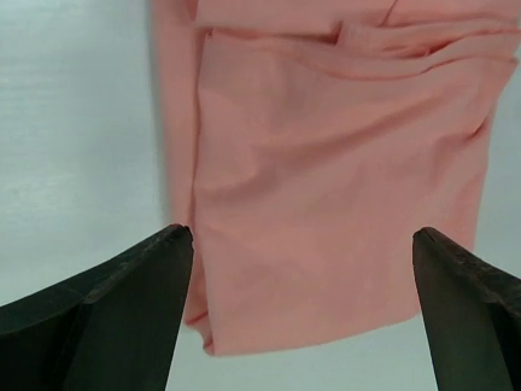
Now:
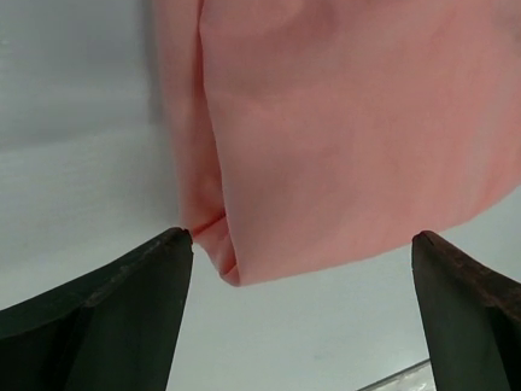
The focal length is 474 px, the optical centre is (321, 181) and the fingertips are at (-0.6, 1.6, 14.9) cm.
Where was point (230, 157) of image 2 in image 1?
[212, 266]
